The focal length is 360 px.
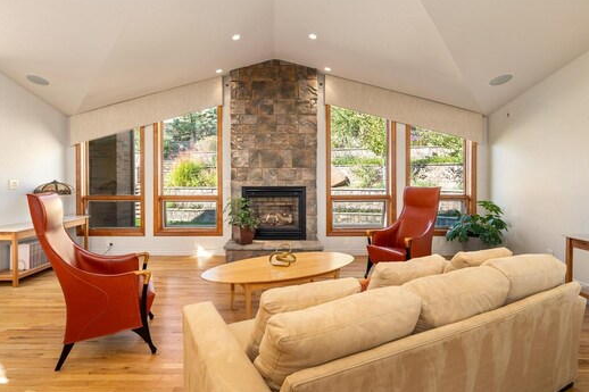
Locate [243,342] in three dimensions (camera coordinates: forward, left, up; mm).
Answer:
(1743, 249, -706)

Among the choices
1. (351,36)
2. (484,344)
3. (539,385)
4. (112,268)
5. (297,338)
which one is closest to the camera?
(297,338)

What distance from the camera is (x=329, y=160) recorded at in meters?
5.96

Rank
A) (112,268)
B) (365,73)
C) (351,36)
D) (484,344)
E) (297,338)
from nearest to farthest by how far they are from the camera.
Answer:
(297,338), (484,344), (112,268), (351,36), (365,73)

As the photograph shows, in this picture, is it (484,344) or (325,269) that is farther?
(325,269)

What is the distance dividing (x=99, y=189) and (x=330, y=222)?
3883mm

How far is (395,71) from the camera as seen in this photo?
494cm

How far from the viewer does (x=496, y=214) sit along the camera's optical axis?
5524mm

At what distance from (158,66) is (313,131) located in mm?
2516

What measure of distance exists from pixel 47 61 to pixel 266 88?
3023 mm

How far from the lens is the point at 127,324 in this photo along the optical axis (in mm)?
2518

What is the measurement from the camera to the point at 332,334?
3.93 ft

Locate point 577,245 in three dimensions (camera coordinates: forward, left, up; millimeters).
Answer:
(3770, -2785, -488)

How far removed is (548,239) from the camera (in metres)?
4.70

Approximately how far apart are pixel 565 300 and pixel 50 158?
6064 mm

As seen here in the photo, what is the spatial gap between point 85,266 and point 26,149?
2822 millimetres

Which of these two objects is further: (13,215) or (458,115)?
(458,115)

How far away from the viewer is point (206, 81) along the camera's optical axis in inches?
225

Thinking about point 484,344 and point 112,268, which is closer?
point 484,344

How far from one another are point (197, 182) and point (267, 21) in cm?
279

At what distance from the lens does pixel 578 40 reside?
12.6 feet

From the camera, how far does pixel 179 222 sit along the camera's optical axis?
233 inches

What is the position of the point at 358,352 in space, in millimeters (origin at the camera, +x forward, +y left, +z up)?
(1270, -217, -538)
